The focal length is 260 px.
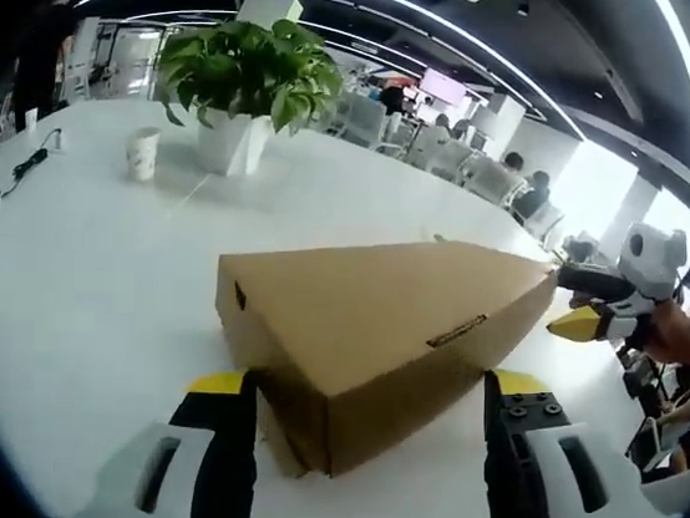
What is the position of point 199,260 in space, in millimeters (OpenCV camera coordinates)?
(-172, 2, 279)

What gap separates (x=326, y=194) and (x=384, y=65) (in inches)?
249.74

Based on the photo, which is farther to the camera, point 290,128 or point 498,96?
point 498,96

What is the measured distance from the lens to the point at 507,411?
65 mm

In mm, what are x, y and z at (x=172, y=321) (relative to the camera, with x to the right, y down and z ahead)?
(-167, 59, 209)

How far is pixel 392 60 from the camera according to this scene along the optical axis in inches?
190.58

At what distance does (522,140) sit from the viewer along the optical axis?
4650 millimetres

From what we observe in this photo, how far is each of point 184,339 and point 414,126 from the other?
3418mm

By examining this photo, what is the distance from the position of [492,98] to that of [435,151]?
4100 millimetres

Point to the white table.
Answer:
(80,284)

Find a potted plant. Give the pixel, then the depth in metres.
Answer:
[244,79], 0.321 metres

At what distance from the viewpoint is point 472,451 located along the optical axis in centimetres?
19.5

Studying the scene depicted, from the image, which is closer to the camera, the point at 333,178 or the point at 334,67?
the point at 334,67

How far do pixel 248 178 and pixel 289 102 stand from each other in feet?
0.607

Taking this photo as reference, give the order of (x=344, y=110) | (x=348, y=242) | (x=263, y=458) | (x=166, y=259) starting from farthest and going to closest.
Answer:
(x=344, y=110)
(x=348, y=242)
(x=166, y=259)
(x=263, y=458)

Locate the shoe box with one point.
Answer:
[366,334]

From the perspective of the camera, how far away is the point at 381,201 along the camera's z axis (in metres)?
0.597

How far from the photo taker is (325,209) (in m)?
0.474

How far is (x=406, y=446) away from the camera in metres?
0.191

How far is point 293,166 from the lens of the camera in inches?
23.06
